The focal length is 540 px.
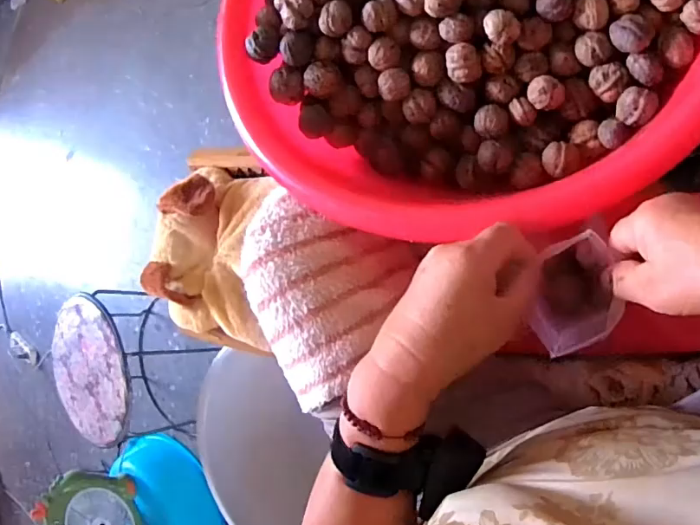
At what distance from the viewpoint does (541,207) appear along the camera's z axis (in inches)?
13.83

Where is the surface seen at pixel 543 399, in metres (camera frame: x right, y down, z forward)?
(0.177, 0.136, 0.476)

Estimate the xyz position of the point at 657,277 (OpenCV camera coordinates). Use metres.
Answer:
(0.176, 0.013, 0.273)

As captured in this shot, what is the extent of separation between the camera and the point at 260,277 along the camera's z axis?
1.500 ft

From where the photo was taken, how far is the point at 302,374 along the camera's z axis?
1.504ft

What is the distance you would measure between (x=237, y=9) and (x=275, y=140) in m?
0.165

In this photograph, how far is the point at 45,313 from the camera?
1.588 m

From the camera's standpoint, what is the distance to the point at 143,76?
4.265ft

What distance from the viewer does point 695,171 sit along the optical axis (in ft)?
2.132

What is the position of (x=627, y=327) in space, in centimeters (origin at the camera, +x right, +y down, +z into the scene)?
(26.0, 6.9, 45.9)

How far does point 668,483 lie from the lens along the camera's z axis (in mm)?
240

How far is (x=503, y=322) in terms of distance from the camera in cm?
33.7

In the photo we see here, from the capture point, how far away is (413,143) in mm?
489
